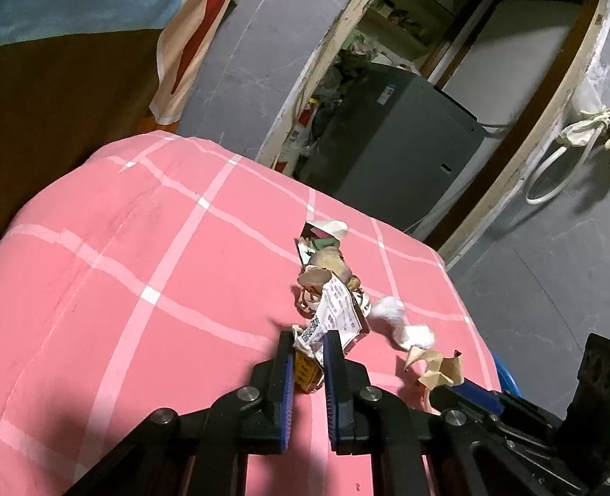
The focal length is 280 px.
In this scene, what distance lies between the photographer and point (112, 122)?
23.1 cm

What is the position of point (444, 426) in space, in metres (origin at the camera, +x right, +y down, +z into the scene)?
(0.040, 0.051, 0.061)

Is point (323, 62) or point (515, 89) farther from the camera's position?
point (515, 89)

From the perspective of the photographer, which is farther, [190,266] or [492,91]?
[492,91]

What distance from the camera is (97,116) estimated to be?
0.193 meters

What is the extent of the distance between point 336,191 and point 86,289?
42.48 inches

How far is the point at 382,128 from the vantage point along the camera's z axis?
0.965m

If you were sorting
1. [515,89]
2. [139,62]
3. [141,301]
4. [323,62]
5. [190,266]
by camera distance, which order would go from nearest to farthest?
[141,301] → [190,266] → [139,62] → [323,62] → [515,89]

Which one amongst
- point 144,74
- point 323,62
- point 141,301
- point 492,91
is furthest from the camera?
point 492,91

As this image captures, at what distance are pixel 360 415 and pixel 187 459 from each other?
0.178 ft

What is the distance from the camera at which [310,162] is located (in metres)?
1.515

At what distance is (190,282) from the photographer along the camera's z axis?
0.159 metres

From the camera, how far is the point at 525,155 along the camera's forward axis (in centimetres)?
67.9

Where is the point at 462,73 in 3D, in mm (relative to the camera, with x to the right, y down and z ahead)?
(972, -1113, 1295)

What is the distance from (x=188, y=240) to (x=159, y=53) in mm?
260

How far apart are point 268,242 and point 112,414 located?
179 millimetres

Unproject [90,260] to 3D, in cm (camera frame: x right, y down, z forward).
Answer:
(-11.6, 0.4, 11.9)

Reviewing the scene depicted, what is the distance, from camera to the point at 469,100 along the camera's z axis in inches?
47.23

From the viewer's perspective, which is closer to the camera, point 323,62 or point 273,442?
point 273,442

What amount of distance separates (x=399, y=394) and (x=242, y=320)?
12.2 centimetres

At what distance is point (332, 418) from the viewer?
0.231 ft

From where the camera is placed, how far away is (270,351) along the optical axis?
0.153m

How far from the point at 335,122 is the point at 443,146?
570 mm
